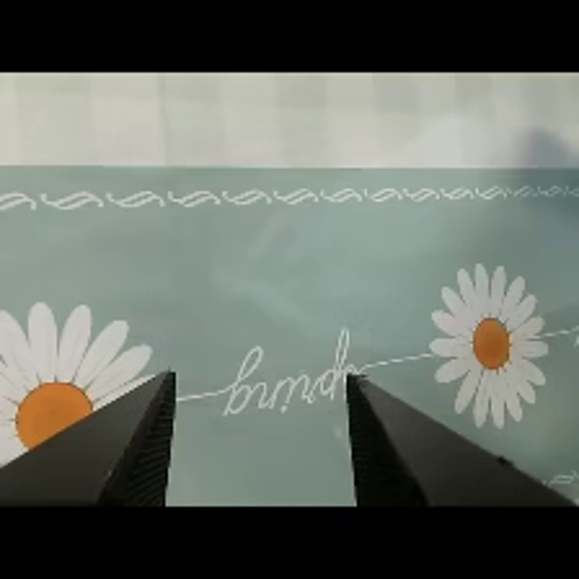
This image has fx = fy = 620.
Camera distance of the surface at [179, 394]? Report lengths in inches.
~13.9 in.

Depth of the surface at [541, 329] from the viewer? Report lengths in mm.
~495 mm.

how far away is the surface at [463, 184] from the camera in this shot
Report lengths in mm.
~470 mm.

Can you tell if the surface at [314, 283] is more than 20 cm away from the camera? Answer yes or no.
Yes.

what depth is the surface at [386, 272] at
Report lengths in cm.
~42.8 cm.

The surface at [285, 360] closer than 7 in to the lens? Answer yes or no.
No.

